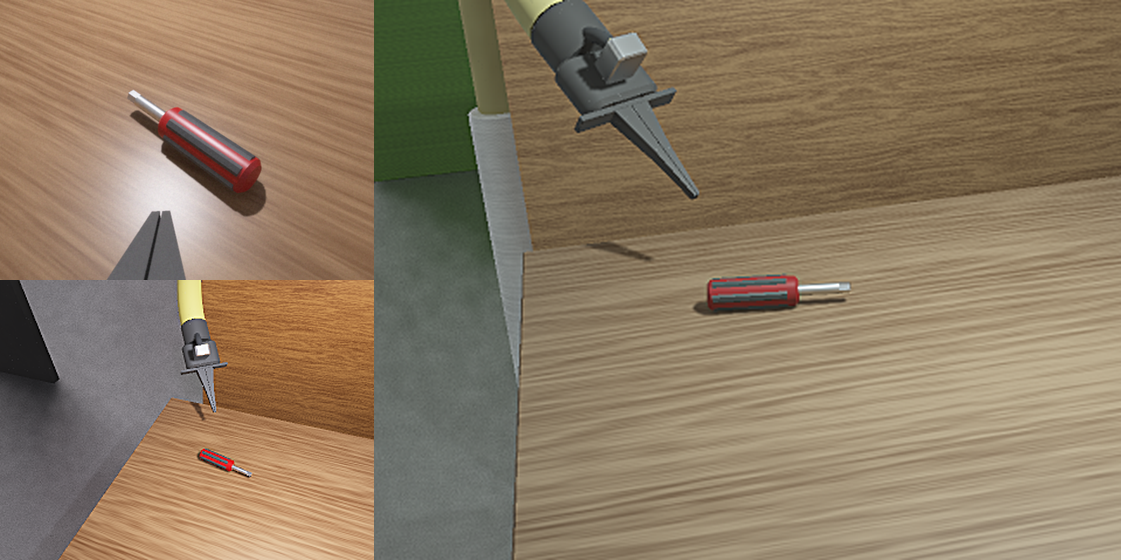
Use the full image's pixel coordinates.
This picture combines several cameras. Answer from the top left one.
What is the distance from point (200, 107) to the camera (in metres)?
0.279

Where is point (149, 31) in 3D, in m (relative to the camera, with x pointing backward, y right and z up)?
(-0.369, -0.042, 0.123)

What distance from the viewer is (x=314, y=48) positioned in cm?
33.5

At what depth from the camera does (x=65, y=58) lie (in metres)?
0.336

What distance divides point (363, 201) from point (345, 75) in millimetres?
139

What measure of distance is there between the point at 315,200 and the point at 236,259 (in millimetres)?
68

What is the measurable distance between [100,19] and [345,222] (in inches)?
13.29

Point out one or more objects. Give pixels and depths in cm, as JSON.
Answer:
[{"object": "screwdriver", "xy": [203, 145], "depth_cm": 21.5}]

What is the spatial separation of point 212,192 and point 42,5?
352 mm

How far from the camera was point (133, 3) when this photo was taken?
1.367ft

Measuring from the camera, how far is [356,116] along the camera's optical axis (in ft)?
0.874

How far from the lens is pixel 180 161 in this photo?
240 millimetres

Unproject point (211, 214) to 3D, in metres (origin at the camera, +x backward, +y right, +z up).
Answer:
(-0.209, 0.016, -0.048)

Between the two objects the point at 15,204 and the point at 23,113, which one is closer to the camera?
the point at 15,204

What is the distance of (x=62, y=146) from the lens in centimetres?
25.3

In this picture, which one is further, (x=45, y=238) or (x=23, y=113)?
(x=23, y=113)

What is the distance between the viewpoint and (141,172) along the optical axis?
23.4 centimetres
